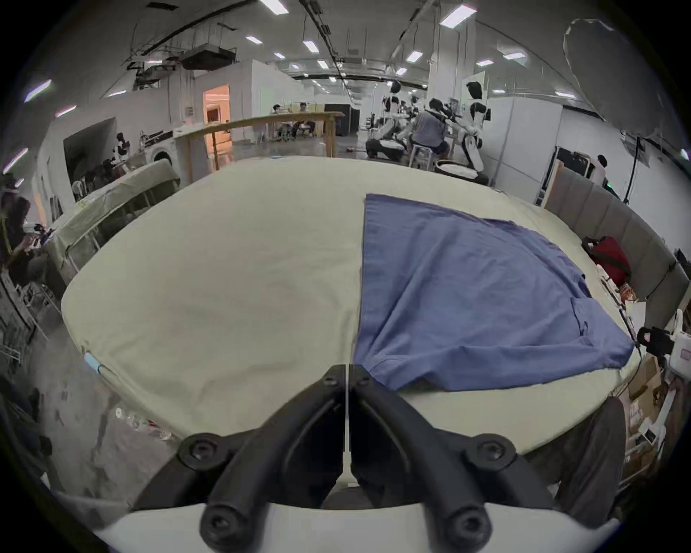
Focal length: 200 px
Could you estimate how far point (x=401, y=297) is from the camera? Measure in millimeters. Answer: 239 millimeters
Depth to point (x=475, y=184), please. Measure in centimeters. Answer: 88.1 centimeters
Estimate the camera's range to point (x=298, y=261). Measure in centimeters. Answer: 28.7 centimeters
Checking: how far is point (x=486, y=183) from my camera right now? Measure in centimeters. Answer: 201.0 centimeters
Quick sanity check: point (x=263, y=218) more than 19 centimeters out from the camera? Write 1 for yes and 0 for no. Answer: 1
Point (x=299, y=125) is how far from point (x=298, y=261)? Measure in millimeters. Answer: 7110 millimeters
